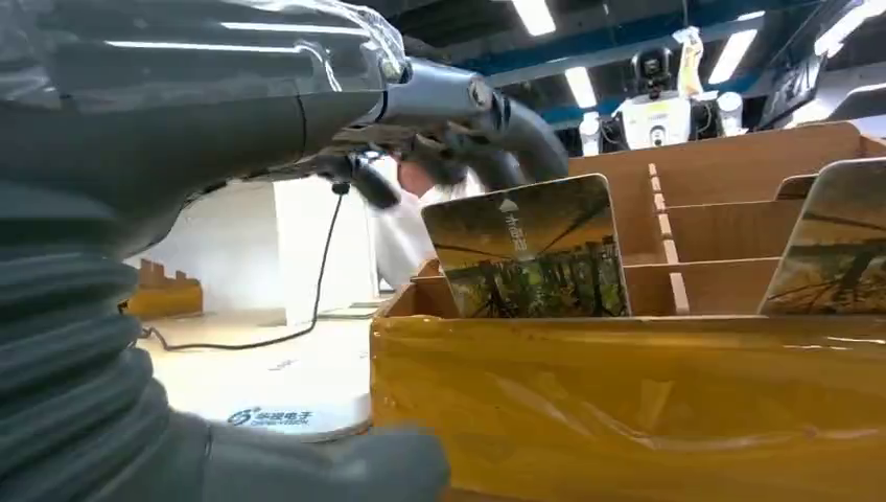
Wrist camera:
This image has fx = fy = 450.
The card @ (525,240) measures 5 centimetres across.
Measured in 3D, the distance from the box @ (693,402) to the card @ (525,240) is 6 centimetres.
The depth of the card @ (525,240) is 12 centimetres.
